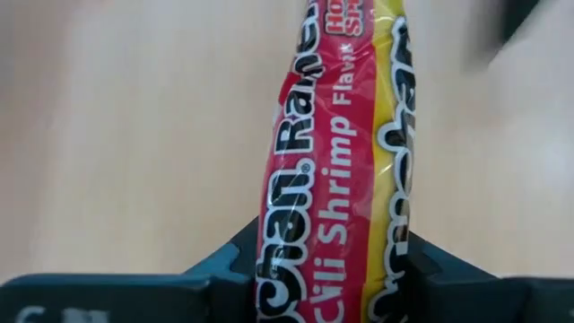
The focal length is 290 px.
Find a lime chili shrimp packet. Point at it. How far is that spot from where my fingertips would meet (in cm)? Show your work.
Where the fingertips would meet: pixel (316, 215), depth ≈ 11.0 cm
Lime chili shrimp packet: pixel (336, 170), depth ≈ 6.3 cm
Ahead = object depth - fingertip depth = 6.3 - 11.0 = -4.7 cm
Right of the fingertips ≈ 0.0 cm
Down from the fingertips ≈ -1.8 cm
Distance = sqrt(ahead^2 + right^2 + down^2) = sqrt((-4.7)^2 + 0.0^2 + (-1.8)^2) = 5.0 cm
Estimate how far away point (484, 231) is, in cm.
17.3
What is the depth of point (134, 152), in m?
0.176
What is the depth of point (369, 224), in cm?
6.1
